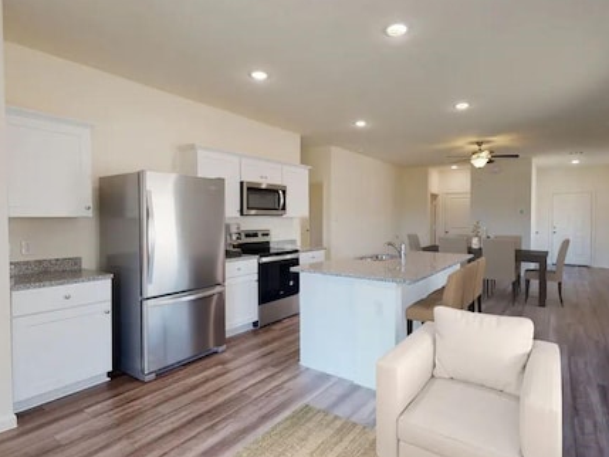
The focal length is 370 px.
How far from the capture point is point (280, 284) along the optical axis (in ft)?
16.0

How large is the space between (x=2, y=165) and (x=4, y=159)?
0.04m

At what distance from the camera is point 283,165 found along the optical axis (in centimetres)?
521

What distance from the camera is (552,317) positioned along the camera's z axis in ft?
15.2

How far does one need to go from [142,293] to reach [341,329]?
1687 millimetres

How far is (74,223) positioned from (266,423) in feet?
8.01

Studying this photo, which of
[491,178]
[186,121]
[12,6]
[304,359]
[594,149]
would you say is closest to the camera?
[12,6]

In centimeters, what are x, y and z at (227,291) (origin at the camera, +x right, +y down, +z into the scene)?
(-83, 70, 425)

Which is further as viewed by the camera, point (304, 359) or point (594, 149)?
point (594, 149)

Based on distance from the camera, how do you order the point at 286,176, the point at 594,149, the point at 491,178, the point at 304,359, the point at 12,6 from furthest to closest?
the point at 491,178
the point at 594,149
the point at 286,176
the point at 304,359
the point at 12,6

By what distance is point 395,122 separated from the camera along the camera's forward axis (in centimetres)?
511

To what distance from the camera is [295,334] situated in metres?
4.36

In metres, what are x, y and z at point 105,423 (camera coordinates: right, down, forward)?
(-1.30, 1.29, 2.62)

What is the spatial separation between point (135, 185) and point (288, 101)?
1919 millimetres

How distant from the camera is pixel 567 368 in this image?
310 cm

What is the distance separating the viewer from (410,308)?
9.81 ft

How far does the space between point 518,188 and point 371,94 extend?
18.5ft

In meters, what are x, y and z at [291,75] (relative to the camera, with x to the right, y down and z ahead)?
(-0.10, -1.43, 3.50)

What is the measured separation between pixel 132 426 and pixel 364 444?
1511mm

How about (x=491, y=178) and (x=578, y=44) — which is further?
(x=491, y=178)

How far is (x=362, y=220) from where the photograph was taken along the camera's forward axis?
7.88 meters

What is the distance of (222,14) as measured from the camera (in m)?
2.50

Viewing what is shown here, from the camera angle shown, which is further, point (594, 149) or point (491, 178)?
point (491, 178)
